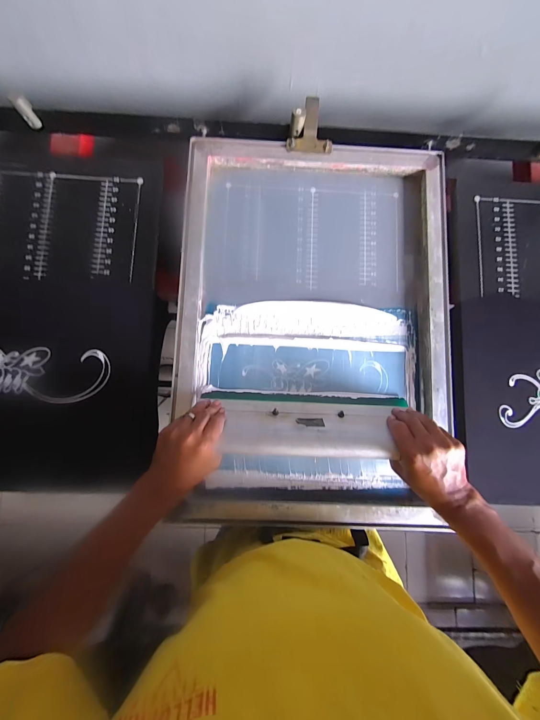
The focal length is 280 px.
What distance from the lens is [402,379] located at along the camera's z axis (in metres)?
0.50

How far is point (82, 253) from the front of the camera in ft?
1.66

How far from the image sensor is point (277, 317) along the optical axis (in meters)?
0.51

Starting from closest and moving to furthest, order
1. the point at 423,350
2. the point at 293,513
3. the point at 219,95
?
the point at 293,513 → the point at 423,350 → the point at 219,95

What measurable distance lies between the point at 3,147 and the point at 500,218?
36.62 inches

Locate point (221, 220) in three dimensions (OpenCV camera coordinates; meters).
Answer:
(-0.091, -0.260, 0.528)

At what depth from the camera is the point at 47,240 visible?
51.4 cm

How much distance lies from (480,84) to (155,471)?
2.941 ft

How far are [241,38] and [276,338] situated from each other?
0.53 metres

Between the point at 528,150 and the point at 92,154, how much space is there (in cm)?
82.7

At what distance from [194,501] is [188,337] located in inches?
10.39

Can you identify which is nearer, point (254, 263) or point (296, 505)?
point (296, 505)

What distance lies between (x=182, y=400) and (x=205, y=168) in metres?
0.41

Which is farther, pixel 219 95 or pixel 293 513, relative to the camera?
pixel 219 95

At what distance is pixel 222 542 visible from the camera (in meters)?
0.54

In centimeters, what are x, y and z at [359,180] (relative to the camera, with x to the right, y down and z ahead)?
(16.8, -33.8, 53.5)

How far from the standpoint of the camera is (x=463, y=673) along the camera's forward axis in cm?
20.6

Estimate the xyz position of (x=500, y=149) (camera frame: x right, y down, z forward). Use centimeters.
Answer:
(43.6, -39.9, 53.7)

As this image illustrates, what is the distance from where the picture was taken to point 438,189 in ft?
1.68

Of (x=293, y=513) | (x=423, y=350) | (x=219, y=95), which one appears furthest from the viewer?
(x=219, y=95)

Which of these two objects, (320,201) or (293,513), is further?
(320,201)

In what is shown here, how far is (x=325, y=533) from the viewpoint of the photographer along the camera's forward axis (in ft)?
1.58

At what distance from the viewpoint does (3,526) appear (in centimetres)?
125.2
